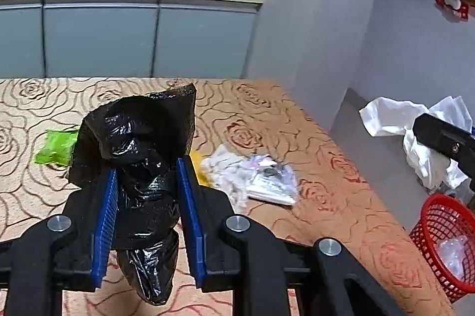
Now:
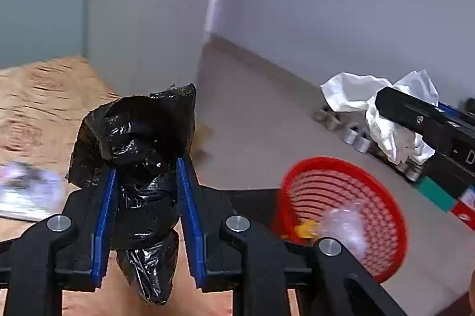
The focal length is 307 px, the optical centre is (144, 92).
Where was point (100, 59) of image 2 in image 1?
hidden
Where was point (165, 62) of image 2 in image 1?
[315, 101]
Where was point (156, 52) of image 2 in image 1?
[311, 91]
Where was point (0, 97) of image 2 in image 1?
[216, 102]
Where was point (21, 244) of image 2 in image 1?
on the gripper
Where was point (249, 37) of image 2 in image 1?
[374, 91]
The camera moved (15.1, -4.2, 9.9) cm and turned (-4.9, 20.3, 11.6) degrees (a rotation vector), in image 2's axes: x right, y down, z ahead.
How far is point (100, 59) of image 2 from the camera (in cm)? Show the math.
Same point in image 1: hidden, so can't triangulate
Estimated depth ≈ 105.7 cm
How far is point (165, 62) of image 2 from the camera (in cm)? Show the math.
Same point in image 1: (315, 101)
Lens distortion: too large to triangulate
Estimated depth ≈ 100.0 cm
